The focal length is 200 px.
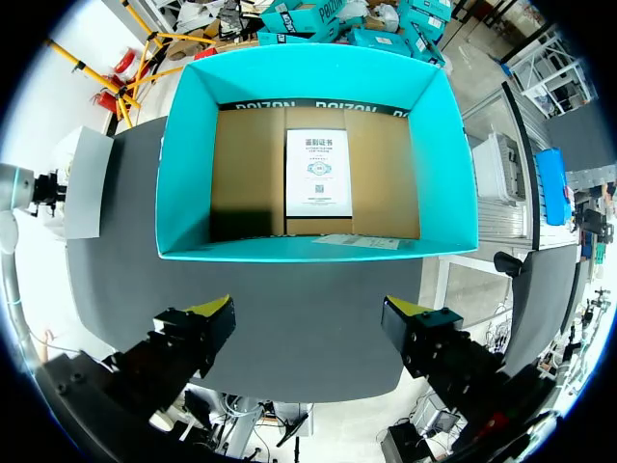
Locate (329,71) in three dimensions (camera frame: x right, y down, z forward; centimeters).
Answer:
(2.9, -24.1, 24.1)

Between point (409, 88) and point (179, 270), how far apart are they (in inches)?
21.65

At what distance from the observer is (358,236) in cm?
32.4

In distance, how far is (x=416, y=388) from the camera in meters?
1.14

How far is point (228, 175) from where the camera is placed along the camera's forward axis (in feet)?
1.12

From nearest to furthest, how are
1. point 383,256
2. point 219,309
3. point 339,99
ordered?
point 219,309 → point 383,256 → point 339,99

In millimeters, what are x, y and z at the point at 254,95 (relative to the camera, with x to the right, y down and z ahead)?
(-102, -241, 299)

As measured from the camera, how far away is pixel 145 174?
341 millimetres

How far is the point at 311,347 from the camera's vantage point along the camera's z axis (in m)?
0.35

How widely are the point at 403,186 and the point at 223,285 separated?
38.4 cm

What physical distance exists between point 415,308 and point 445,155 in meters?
0.26

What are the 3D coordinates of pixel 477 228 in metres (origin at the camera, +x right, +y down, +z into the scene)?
(0.216, -0.002, 0.197)

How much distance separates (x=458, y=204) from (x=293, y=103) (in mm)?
327

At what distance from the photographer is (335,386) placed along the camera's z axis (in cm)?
35.9

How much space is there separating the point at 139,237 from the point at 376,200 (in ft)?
1.69

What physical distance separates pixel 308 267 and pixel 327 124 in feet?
0.86

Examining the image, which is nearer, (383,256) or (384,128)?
(383,256)

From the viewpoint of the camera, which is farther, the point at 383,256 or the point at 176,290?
the point at 176,290

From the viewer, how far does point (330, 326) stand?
35.4 centimetres

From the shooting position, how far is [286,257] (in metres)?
0.20

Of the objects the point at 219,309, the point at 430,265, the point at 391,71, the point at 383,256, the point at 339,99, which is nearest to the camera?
the point at 219,309

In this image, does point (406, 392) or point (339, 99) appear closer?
point (339, 99)

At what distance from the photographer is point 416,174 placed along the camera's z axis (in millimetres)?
338
